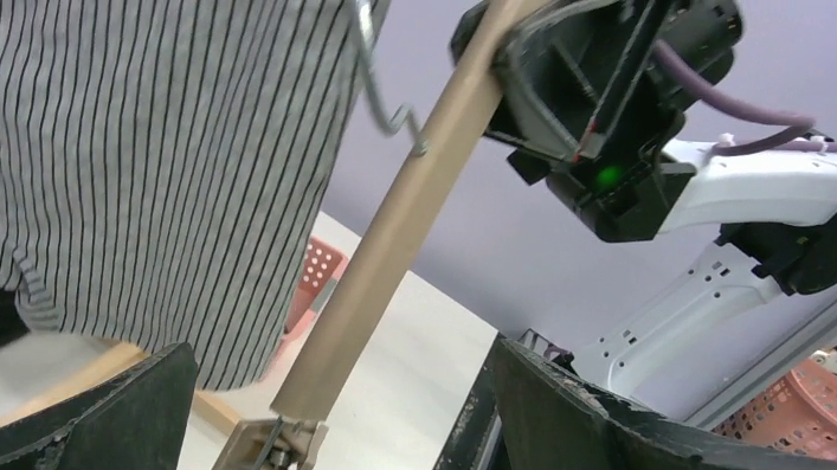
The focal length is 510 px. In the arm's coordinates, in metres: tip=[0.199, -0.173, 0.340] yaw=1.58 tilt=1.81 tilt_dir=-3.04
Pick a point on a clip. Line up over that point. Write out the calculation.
Clip: pixel (268, 455)
Where the gripper would land: (324, 386)
Error right in the picture ≈ -0.010 m
Error up in the picture ≈ -0.008 m
Picture right, in the arm's axes = (cos(yaw), sin(yaw)) = (cos(1.58), sin(1.58)) = (-0.009, 1.000)
Picture up, in the arm's axes = (-sin(yaw), cos(yaw)) = (-1.000, -0.009)
Move = error right * picture right + error up * picture up = -0.010 * (-0.009, 1.000) + (-0.008) * (-1.000, -0.009) = (0.008, -0.010) m
Goal = tip + move = (0.199, -0.173) + (0.008, -0.010) = (0.207, -0.183) m
Length of the move = sqrt(0.008^2 + (-0.010)^2) = 0.013 m
Already lined up (within 0.02 m)? 0.013 < 0.02, so yes
